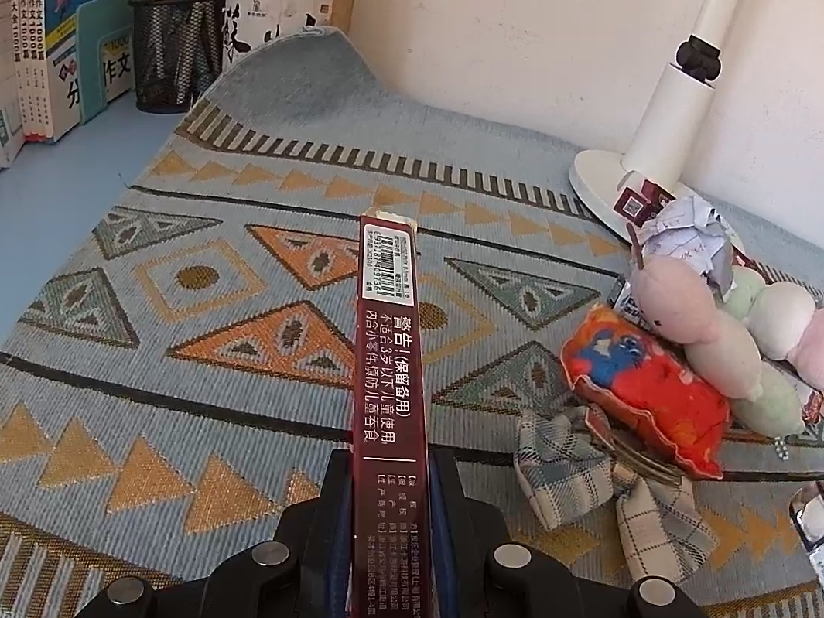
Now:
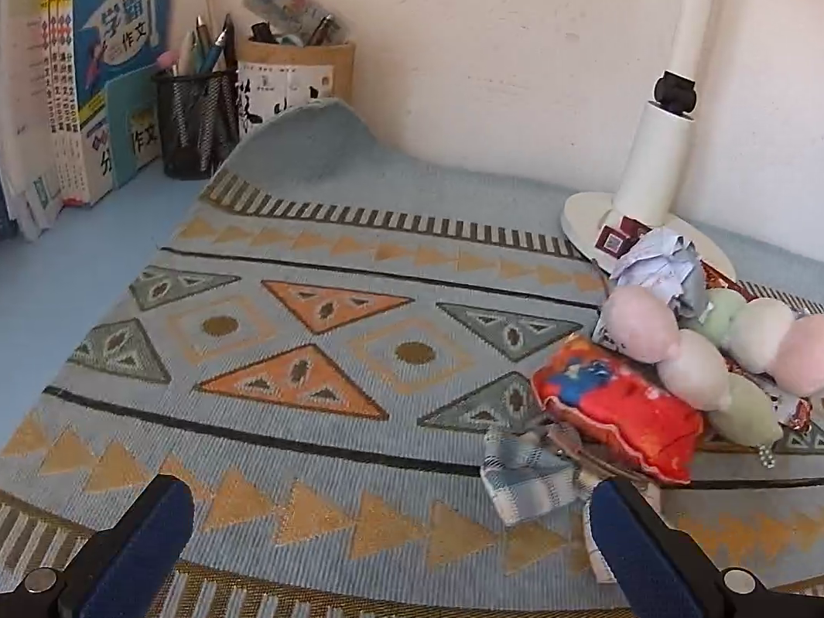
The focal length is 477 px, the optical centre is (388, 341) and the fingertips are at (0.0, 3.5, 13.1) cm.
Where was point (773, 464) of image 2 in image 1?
[787, 456]
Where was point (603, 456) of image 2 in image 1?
[633, 445]
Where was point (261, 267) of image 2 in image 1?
[246, 209]
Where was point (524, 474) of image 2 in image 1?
[563, 468]
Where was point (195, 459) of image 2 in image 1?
[170, 443]
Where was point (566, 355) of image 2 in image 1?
[593, 327]
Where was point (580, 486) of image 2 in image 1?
[615, 479]
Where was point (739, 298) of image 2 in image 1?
[759, 278]
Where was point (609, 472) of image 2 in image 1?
[644, 464]
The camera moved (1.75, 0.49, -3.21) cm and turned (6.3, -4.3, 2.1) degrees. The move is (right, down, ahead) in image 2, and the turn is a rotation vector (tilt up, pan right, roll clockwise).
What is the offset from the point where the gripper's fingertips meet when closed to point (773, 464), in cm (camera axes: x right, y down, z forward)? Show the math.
In image 1: (787, 456)
Lens distortion: too large to triangulate
Estimated depth ≈ 19.0 cm
Right of the camera ≈ 20.9 cm
Down from the camera ≈ 6.7 cm
Offset = (right, down, depth) - fingertips = (20.9, 6.7, 19.0) - (0.0, 3.5, 13.1) = (20.9, 3.2, 5.9) cm
Is that point where the fingertips would close? no
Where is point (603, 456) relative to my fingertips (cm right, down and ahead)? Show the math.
In image 1: (633, 445)
Lens distortion: too large to triangulate
Estimated depth ≈ 17.7 cm
Right of the camera ≈ 8.8 cm
Down from the camera ≈ 4.7 cm
Offset = (right, down, depth) - fingertips = (8.8, 4.7, 17.7) - (0.0, 3.5, 13.1) = (8.8, 1.2, 4.6) cm
Is that point where the fingertips would close? no
